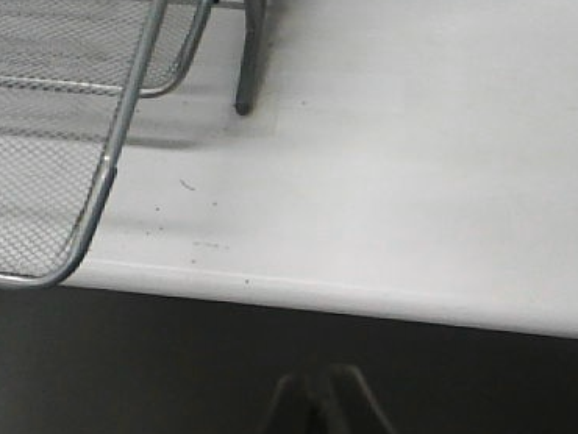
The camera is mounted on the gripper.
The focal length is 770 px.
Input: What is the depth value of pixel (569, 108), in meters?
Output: The camera is 0.451 meters from pixel (569, 108).
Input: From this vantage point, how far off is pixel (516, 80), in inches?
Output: Depth: 18.3 inches.
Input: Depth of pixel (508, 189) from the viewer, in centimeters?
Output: Around 42.6 centimeters.
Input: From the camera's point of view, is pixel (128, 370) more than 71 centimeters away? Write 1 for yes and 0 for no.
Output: 1
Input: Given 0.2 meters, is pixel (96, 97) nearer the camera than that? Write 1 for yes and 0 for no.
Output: 0
